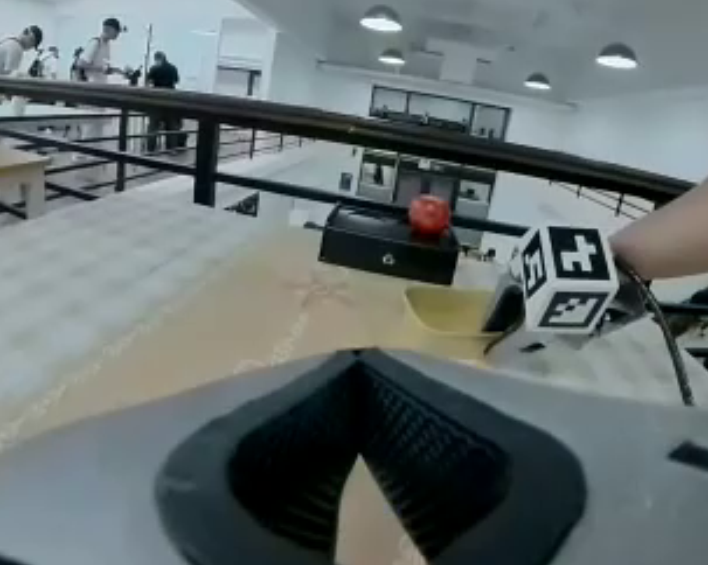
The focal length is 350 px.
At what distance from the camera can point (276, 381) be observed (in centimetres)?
9.8

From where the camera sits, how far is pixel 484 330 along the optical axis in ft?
1.44

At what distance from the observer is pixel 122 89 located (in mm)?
894

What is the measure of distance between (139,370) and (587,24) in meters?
6.27

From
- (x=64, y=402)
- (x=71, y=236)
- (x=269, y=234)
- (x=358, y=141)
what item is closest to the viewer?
(x=64, y=402)

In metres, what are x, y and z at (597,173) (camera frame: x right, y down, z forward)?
(0.672, -0.261, 0.827)

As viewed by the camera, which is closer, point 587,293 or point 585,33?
point 587,293

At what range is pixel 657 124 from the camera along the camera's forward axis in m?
3.91

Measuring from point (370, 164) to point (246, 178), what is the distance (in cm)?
710.1

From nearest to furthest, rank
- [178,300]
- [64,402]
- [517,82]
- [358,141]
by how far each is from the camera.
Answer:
[64,402] → [178,300] → [358,141] → [517,82]

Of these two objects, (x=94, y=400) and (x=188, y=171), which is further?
(x=188, y=171)

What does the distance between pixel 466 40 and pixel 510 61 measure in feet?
3.22

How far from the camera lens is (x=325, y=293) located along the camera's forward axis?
549 millimetres

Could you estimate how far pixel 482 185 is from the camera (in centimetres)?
749.0

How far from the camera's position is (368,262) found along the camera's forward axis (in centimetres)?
63.0

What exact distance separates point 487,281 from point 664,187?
69.6 centimetres

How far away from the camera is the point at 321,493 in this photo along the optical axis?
0.10 m

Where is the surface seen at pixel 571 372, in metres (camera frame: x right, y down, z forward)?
(0.285, 0.133, 0.445)

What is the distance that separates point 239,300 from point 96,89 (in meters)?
1.03

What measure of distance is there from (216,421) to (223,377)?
1.000 feet

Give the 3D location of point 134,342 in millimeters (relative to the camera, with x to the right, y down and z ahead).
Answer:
(-239, 76, 365)

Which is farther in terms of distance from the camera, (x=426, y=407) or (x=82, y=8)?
(x=82, y=8)

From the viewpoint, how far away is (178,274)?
1.662 ft
